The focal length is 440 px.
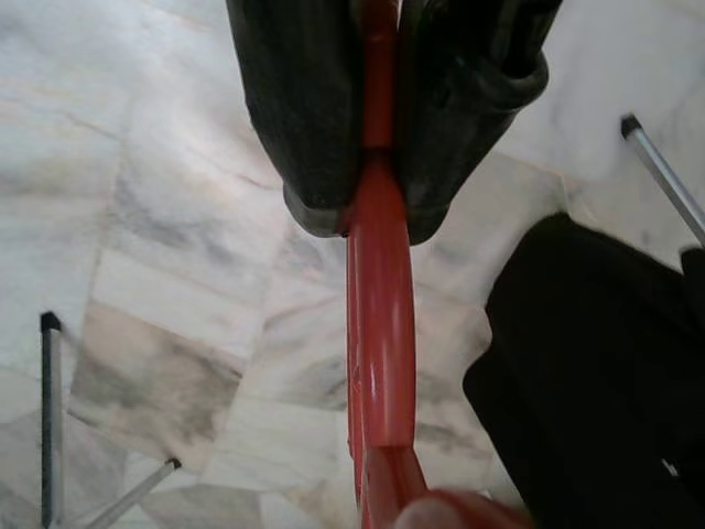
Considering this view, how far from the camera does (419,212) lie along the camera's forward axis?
0.248 ft

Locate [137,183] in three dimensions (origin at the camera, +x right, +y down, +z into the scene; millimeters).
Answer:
(-344, -138, 702)

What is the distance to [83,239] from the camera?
734 mm

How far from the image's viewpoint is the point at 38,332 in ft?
2.64

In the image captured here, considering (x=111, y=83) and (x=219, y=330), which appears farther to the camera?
(x=219, y=330)

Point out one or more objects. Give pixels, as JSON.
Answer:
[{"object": "red hanger", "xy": [380, 341]}]

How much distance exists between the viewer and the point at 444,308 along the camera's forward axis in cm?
91.1

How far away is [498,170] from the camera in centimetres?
78.5

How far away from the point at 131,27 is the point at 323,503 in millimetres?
1132

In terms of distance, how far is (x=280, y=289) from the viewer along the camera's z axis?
82.8 cm

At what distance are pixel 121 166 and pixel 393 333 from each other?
0.74 metres

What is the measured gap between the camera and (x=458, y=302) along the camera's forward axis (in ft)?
2.98

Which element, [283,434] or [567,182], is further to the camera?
[283,434]

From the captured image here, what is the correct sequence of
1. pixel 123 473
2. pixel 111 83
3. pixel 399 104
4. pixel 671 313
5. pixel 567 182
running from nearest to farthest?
pixel 399 104, pixel 671 313, pixel 111 83, pixel 567 182, pixel 123 473

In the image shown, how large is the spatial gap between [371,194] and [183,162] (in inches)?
27.63

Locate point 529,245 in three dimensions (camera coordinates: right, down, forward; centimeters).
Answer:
(32.2, -4.4, 79.0)

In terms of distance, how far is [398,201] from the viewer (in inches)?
2.78

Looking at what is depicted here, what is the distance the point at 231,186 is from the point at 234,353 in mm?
347
